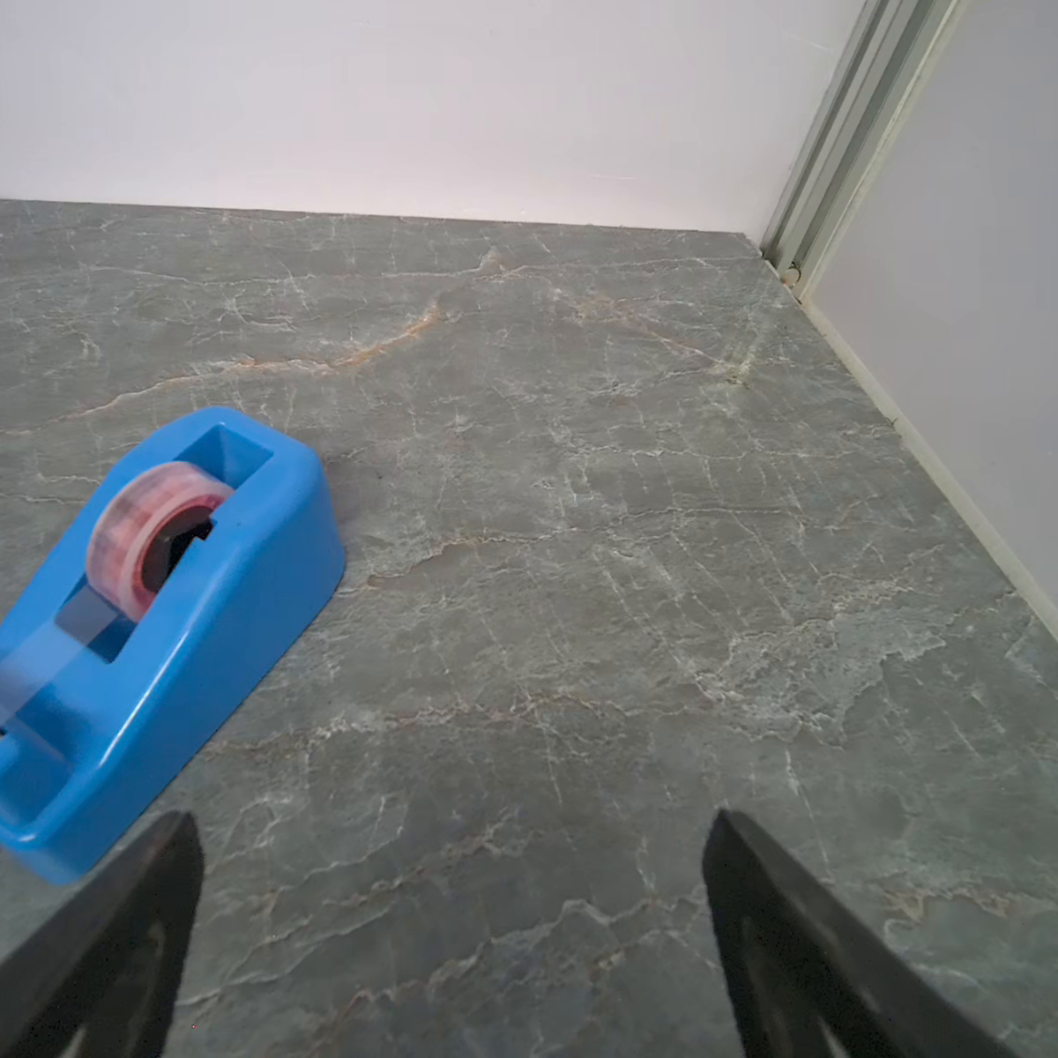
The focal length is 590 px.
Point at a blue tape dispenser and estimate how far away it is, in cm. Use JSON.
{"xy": [193, 570], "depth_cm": 15.5}
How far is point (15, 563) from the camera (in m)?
0.207
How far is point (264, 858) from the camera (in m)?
0.155
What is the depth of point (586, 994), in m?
0.142
